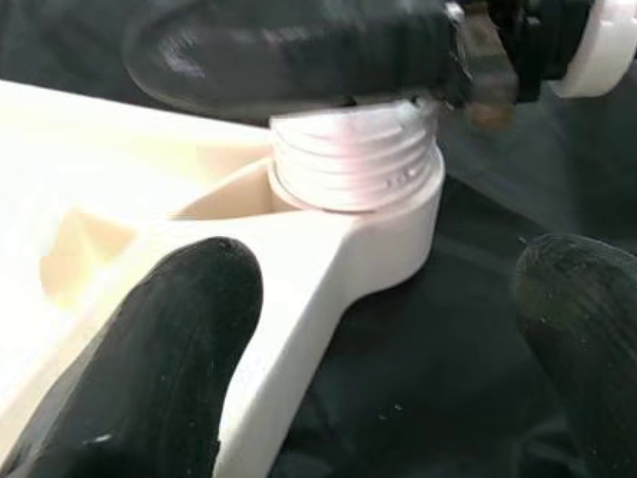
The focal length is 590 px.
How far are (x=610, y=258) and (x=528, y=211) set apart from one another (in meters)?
0.18

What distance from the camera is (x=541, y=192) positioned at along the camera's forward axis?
0.26 m

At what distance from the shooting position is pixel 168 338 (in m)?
0.07

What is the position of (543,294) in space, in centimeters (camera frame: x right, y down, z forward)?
(3.5, 0.9, 8.9)

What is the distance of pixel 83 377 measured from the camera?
6.4 cm

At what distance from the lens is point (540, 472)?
0.16 m

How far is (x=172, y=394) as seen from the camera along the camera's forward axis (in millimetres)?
64

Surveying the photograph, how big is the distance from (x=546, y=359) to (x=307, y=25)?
6.9 cm

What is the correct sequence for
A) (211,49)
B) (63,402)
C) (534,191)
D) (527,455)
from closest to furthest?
(63,402) → (211,49) → (527,455) → (534,191)

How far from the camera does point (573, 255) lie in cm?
8.4

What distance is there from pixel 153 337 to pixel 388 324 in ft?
0.49

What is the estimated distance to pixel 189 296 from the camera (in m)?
0.08

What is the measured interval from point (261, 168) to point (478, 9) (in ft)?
0.32

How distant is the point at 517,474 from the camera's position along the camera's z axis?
0.16 meters

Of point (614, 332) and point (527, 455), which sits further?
point (527, 455)

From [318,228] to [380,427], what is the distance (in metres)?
0.06

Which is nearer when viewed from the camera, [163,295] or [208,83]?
[163,295]

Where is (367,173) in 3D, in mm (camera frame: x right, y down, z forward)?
(15, -20, 175)

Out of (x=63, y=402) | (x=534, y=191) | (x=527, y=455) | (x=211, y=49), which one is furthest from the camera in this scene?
(x=534, y=191)

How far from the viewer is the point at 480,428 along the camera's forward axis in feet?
0.57

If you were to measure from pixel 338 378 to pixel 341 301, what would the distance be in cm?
2.6

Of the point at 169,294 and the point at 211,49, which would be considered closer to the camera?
the point at 169,294

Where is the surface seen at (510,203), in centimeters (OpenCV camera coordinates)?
(8.4, -1.5, 25.2)
